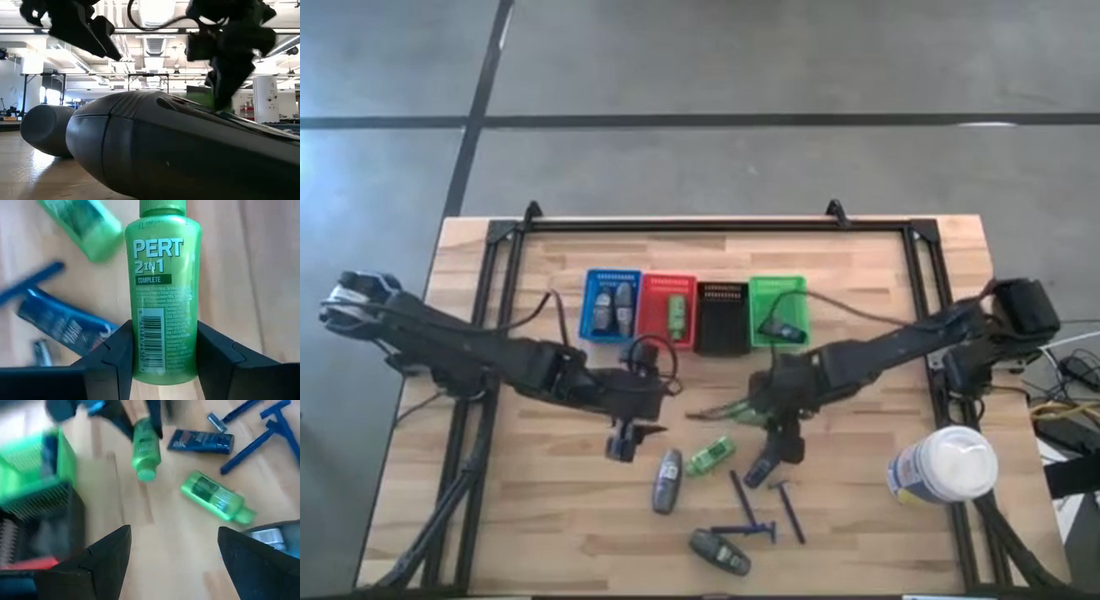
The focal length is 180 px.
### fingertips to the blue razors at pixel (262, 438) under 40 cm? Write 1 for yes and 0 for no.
1

